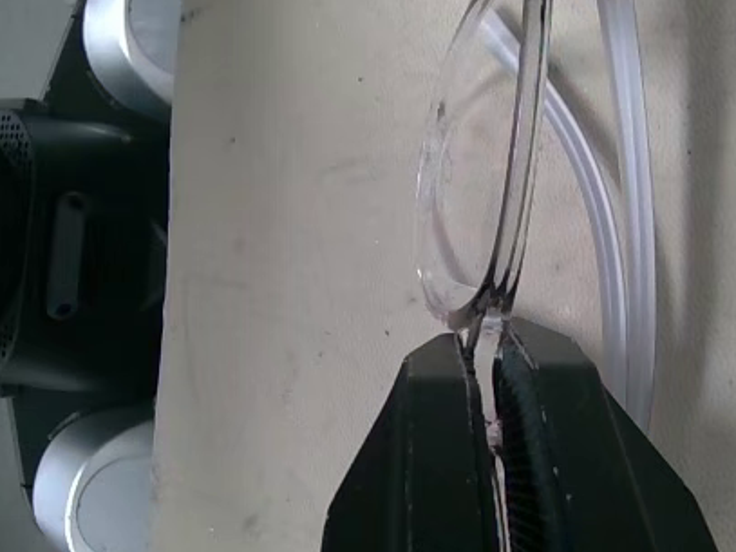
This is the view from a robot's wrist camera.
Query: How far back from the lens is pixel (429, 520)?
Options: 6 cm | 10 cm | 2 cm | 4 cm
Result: 6 cm
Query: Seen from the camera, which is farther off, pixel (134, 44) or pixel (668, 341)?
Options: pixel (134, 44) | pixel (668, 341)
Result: pixel (134, 44)
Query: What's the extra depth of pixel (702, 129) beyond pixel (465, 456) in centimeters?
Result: 3 cm
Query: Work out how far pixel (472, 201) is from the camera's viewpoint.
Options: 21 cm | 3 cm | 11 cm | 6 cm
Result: 11 cm
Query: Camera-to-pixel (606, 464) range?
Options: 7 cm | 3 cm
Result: 7 cm
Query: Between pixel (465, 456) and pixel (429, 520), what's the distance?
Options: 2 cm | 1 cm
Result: 1 cm
